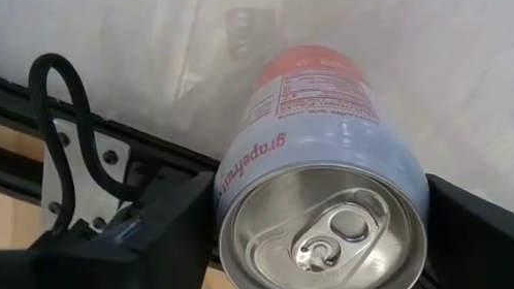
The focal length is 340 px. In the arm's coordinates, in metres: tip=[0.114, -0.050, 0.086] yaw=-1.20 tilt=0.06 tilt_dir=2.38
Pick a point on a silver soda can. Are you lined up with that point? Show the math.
Silver soda can: at (322, 202)
Where the gripper would land: (305, 190)
Gap right in the image ≈ 0.003 m
Gap up in the image ≈ 0.010 m (measured in the arm's xy plane; from this camera angle, the point appears below the landing spot)
Image right, in the arm's axes = (cos(yaw), sin(yaw)) = (cos(-1.20), sin(-1.20)) = (0.362, -0.932)
Image up, in the arm's axes = (-sin(yaw), cos(yaw)) = (0.932, 0.362)
Move = gap right × image right + gap up × image up = 0.003 × (0.362, -0.932) + 0.010 × (0.932, 0.362) = (0.010, 0.001) m
Target = tip + move = (0.114, -0.050) + (0.010, 0.001) = (0.124, -0.049) m
Length of the move = √(0.010² + 0.001²) = 0.010 m
Lined up (within 0.02 m)? 0.010 < 0.02, so yes
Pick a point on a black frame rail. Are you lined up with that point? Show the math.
Black frame rail: at (3, 98)
Where the gripper would land: (305, 190)
Gap right in the image ≈ -0.182 m
Gap up in the image ≈ 0.004 m
Image right, in the arm's axes = (cos(yaw), sin(yaw)) = (cos(-1.20), sin(-1.20)) = (0.362, -0.932)
Image up, in the arm's axes = (-sin(yaw), cos(yaw)) = (0.932, 0.362)
Move = gap right × image right + gap up × image up = -0.182 × (0.362, -0.932) + 0.004 × (0.932, 0.362) = (-0.062, 0.171) m
Target = tip + move = (0.114, -0.050) + (-0.062, 0.171) = (0.052, 0.121) m
Length of the move = √((-0.062)² + 0.171²) = 0.182 m
Lined up (within 0.02 m)? 0.182 ≥ 0.02, so no
